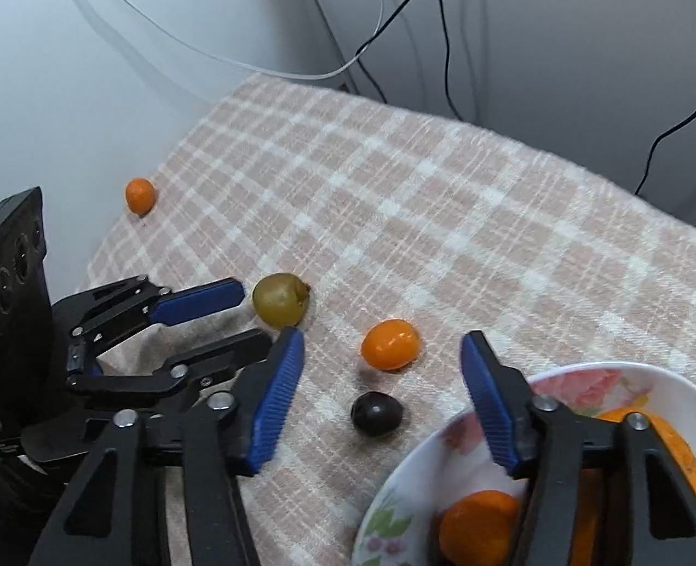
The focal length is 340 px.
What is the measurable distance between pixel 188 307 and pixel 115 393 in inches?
2.83

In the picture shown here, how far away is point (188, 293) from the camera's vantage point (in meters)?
0.17

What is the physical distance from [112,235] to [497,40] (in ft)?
1.61

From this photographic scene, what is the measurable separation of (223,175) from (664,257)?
0.35m

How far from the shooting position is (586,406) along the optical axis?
0.344 ft

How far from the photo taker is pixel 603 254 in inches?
5.68

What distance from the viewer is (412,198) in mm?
203

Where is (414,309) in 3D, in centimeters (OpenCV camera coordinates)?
(3.5, 1.4, 17.6)

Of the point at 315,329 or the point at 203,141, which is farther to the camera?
the point at 203,141

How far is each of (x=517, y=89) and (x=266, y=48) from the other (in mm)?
333

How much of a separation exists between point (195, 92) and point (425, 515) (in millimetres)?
463

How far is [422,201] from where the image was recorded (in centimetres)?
20.0

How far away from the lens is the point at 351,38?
15.75 inches

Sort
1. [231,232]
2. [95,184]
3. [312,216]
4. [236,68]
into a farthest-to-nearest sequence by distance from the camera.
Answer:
[236,68]
[95,184]
[231,232]
[312,216]

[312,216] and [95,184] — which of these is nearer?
[312,216]

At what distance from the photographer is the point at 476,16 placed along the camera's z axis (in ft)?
0.81

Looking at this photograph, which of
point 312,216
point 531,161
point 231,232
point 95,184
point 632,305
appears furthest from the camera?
point 95,184

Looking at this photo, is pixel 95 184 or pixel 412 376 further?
pixel 95 184

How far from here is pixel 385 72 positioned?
42.4 centimetres

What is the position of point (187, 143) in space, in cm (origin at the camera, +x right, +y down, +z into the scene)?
(-19.8, -16.1, 34.8)

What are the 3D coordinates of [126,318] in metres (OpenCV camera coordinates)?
(-0.127, 0.023, 0.162)

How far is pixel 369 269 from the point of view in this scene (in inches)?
7.67

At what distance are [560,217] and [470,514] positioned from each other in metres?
0.16
